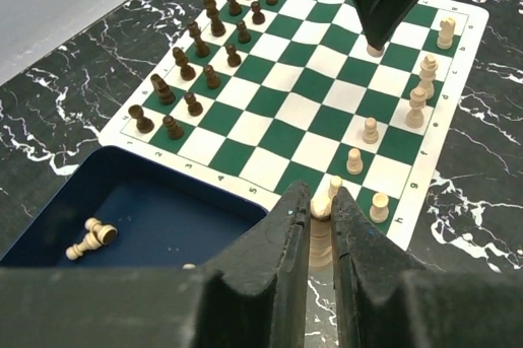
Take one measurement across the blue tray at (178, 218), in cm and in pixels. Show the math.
True size ≈ 17.6 cm
Edges: (45, 207), (261, 207)
Size in pixels = 261 − 45 = 216 px
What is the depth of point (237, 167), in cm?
42.5
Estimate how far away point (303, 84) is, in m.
0.477
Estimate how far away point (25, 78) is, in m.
0.516
